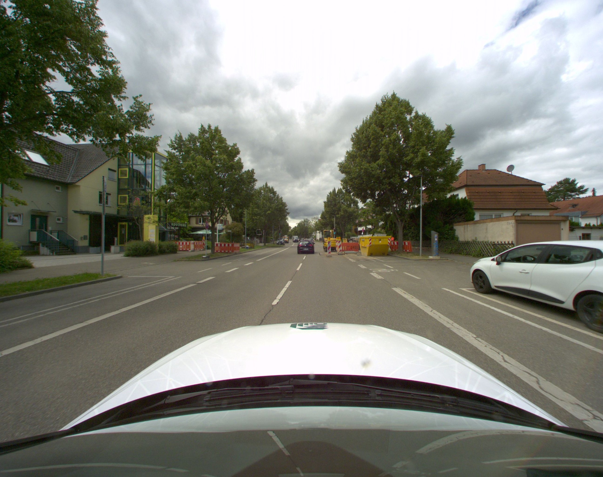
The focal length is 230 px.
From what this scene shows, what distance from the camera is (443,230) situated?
19031mm

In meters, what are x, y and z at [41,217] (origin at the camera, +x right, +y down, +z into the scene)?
(-21.80, -1.63, 18.64)

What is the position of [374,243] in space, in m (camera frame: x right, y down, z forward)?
(5.65, 0.49, 18.43)

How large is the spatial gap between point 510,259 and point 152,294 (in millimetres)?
9533

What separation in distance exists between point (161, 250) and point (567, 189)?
285 feet

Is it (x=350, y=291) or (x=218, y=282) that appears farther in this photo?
(x=218, y=282)

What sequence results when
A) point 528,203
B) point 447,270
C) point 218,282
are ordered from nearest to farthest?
point 218,282, point 447,270, point 528,203

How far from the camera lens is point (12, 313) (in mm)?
5050

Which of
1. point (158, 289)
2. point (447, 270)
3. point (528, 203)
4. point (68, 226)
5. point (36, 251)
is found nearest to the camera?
point (158, 289)

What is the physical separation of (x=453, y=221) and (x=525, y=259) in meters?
17.0

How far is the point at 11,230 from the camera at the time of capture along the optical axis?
16.8 metres

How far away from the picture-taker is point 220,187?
59.9 ft

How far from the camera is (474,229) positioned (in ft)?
55.9

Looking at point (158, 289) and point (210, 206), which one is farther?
point (210, 206)

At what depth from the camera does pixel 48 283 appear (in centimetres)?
783

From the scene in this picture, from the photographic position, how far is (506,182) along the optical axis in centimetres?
2456

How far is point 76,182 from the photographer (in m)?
19.9

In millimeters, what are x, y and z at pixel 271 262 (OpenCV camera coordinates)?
(-2290, 1658, 14954)

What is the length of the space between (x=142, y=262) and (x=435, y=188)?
2268 cm

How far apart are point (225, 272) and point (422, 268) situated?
9.45 metres

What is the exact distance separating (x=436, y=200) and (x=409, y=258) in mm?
8293

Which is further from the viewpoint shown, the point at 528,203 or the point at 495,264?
the point at 528,203

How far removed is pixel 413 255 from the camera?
1727cm
